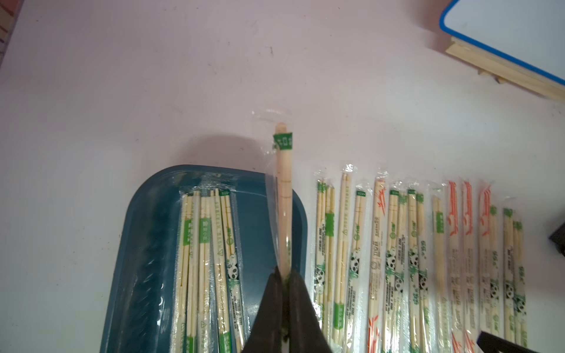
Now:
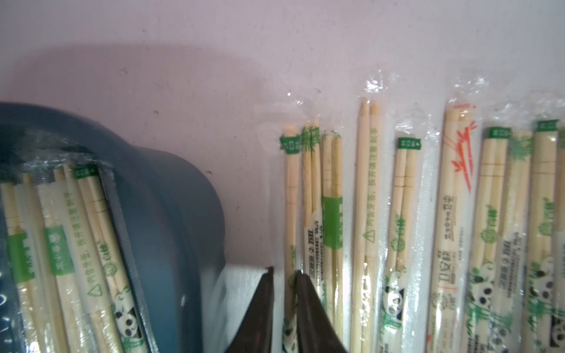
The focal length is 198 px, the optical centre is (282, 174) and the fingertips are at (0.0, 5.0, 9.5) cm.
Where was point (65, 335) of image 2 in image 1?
[199, 276]
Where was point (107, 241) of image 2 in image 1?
[230, 227]
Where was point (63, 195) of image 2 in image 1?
[214, 203]
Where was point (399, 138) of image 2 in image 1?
[357, 191]
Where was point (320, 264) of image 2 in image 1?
[323, 245]
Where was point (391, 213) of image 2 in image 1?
[354, 222]
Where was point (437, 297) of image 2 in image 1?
[373, 263]
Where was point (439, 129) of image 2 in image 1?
[372, 189]
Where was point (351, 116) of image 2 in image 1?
[338, 180]
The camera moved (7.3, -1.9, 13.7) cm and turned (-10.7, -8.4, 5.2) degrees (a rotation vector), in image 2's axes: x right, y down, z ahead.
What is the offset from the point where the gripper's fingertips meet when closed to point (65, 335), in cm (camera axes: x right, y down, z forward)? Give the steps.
Same point in image 1: (199, 276)
Lens distortion: small
Without the rotation = (199, 276) rotated by (10.7, 8.4, -5.2) degrees = (243, 234)
Shift in x = 243 - 65 = 178 px
Pixels from centre = 243 - 282 = -39 px
Depth = (focal length * move right - pixels from centre * move ahead) / shift = (198 * 7.3 - (-39) * 13.7) / 178 = (1445.4 - (-534.3)) / 178 = 1979.7 / 178 = 11.1 cm
Right of the camera ~ -12.2 cm
Down from the camera ~ 8.5 cm
From the fingertips = (right, down, depth) - fingertips = (-12.2, 8.5, 11.1) - (0.0, 5.0, 9.5) = (-12.2, 3.5, 1.6) cm
Between the fingers? no
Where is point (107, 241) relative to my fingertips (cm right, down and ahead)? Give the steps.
Same point in image 1: (230, 227)
Lens distortion: small
Without the rotation = (230, 227) rotated by (10.7, 8.4, -5.2) degrees = (264, 191)
Shift in x = 264 - 107 = 157 px
Pixels from centre = 264 - 282 = -18 px
Depth = (focal length * move right - pixels from centre * move ahead) / shift = (198 * 7.3 - (-18) * 13.7) / 157 = (1445.4 - (-246.6)) / 157 = 1692 / 157 = 10.8 cm
Right of the camera ~ -9.6 cm
Down from the camera ~ 3.5 cm
From the fingertips = (right, down, depth) - fingertips = (-9.6, 3.5, 10.8) - (0.0, 5.0, 9.5) = (-9.6, -1.5, 1.3) cm
Between the fingers? no
